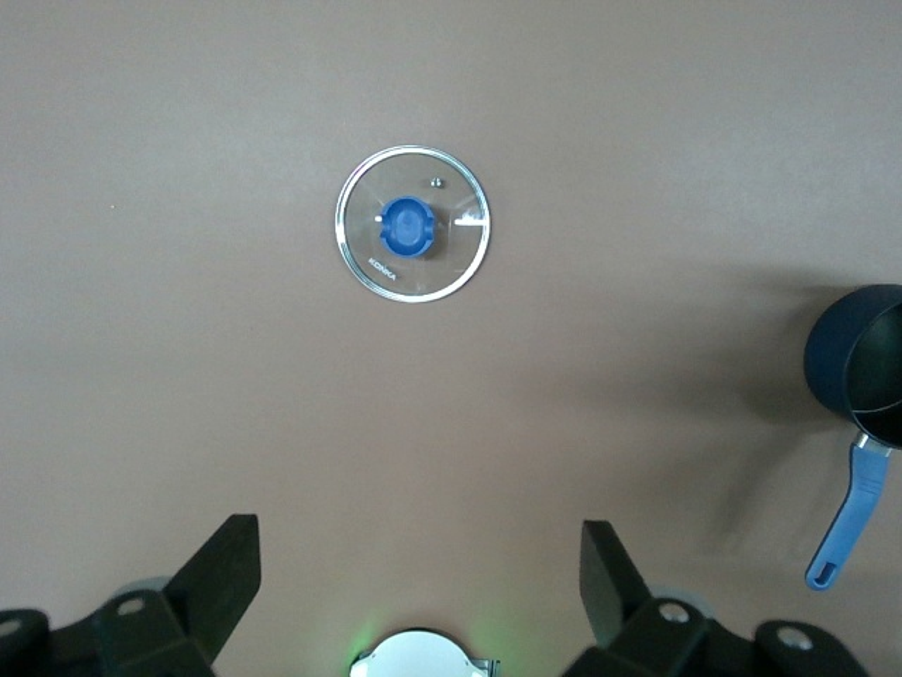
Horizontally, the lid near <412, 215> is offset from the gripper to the left.
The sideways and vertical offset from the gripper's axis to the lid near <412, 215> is 3.4 cm to the left and 15.8 cm up.
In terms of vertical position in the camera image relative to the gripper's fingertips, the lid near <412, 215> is further up.
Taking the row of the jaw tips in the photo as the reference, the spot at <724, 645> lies below it.
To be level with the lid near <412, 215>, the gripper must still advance 40.5 cm.
